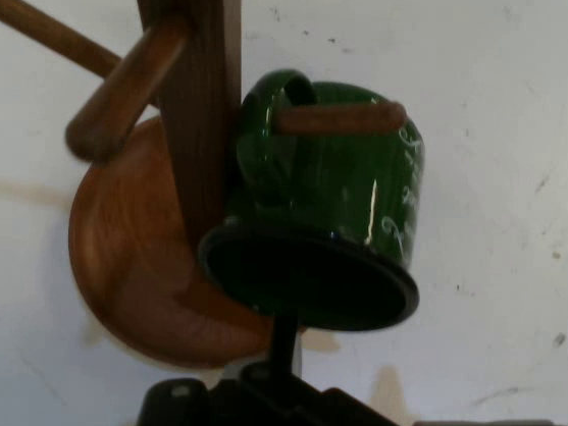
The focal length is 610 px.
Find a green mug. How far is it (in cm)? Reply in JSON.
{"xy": [312, 244], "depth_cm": 21.7}
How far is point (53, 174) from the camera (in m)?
0.358
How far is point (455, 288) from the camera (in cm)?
35.8
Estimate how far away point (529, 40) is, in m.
0.433
